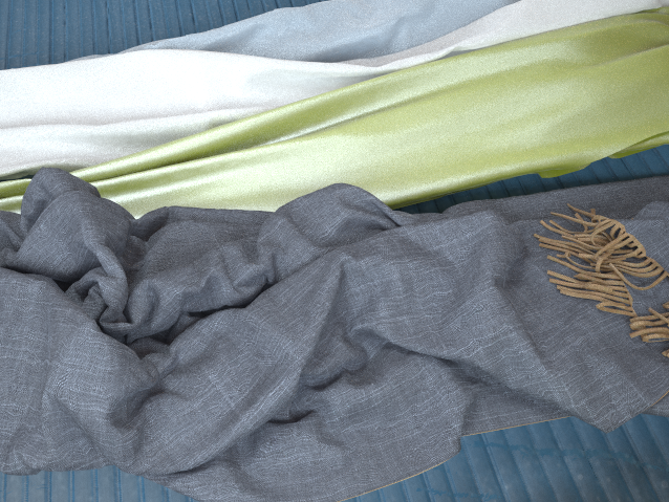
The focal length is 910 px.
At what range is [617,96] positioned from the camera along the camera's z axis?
1.34 metres

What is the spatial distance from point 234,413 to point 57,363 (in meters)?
0.19

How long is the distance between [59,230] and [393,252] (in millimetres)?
400

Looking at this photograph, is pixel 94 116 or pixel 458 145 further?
pixel 94 116

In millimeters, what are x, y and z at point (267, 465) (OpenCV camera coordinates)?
(-72, 224, 1010)

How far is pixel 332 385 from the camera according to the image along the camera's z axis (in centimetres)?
104

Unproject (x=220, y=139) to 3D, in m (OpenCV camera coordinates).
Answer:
(-0.17, -0.16, 1.33)

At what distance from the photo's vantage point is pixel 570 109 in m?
1.33

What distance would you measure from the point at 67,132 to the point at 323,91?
1.33ft

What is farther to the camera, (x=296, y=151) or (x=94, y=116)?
(x=94, y=116)

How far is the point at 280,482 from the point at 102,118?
2.26ft

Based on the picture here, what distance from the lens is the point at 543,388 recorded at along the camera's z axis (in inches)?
41.0

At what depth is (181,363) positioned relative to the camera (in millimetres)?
1048

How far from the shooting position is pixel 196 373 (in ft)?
3.35

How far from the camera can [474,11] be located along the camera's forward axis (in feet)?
5.06

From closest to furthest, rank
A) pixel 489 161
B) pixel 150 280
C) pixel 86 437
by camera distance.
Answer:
pixel 86 437, pixel 150 280, pixel 489 161

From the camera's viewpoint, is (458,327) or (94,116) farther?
(94,116)

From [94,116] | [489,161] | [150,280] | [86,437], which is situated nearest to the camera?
[86,437]

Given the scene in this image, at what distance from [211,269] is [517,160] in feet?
1.55

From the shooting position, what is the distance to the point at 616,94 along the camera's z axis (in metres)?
1.34

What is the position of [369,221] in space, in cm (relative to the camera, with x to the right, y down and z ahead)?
(4, -4, 117)

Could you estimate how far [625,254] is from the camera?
1.18 metres

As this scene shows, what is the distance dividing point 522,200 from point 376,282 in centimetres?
30
